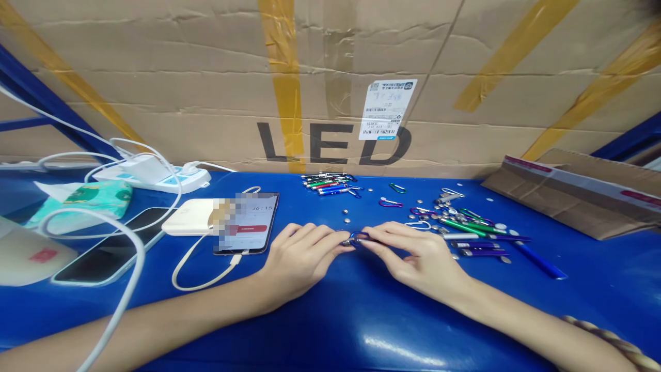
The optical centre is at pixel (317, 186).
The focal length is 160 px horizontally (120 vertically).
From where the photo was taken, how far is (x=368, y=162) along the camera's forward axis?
0.398m

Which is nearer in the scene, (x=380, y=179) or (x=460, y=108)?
(x=460, y=108)

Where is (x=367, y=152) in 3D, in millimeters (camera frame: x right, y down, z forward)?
(115, -106, 378)

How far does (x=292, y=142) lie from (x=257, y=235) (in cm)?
26.3

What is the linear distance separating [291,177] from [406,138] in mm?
288

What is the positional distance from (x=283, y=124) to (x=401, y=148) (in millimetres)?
267

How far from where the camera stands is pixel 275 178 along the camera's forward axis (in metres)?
0.427

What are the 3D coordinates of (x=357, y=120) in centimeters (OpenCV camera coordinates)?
(7.9, -17.1, 32.1)

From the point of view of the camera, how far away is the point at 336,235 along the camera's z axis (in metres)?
0.175

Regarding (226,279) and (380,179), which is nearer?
(226,279)

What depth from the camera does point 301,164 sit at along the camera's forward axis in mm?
419

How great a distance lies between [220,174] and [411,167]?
0.505 meters

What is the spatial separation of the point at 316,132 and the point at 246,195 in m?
0.228

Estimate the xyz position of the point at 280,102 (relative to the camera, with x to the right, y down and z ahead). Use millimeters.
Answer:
(-69, -207, 303)

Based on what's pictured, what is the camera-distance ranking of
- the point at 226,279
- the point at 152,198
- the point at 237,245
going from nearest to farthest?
the point at 226,279 < the point at 237,245 < the point at 152,198

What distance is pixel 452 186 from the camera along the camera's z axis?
15.62 inches

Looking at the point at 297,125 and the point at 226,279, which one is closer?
the point at 226,279

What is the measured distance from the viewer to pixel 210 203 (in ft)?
0.909

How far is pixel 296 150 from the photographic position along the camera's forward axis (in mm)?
388

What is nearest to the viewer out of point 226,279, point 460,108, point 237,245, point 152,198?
point 226,279

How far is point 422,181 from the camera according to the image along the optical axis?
41.5cm

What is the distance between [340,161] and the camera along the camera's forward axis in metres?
0.403

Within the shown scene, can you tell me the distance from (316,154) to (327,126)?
3.44 inches
